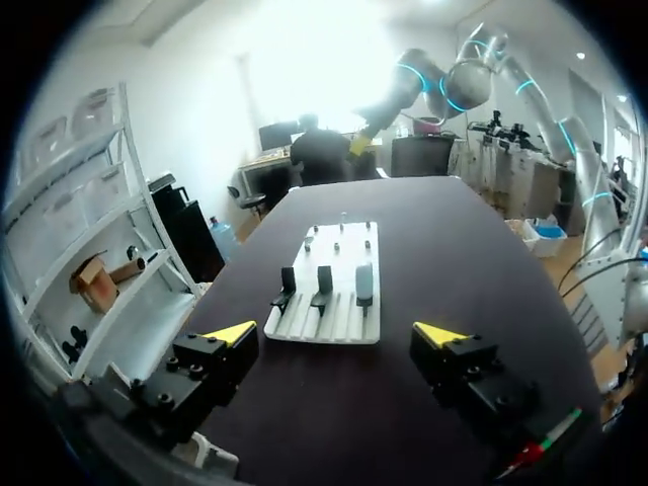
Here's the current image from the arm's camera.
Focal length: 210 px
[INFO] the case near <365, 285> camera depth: 0.9 feet
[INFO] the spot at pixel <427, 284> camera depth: 1.0 feet
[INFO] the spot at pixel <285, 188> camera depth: 8.3 feet
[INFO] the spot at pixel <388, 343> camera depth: 0.8 feet
